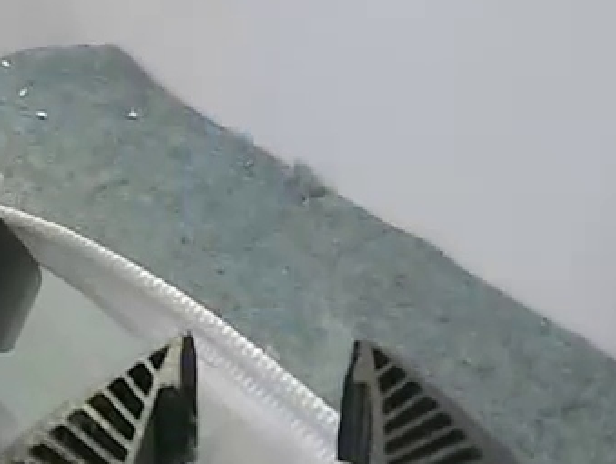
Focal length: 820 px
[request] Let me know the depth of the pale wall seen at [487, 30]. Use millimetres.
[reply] approx. 471mm
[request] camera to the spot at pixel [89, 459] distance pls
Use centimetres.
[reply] approx. 10.0cm
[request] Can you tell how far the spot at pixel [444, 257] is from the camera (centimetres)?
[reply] approx. 57.7cm
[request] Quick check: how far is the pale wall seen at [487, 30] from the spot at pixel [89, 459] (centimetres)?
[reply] approx. 41.8cm
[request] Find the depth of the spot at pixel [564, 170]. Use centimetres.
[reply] approx. 47.7cm
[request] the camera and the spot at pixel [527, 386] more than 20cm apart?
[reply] yes
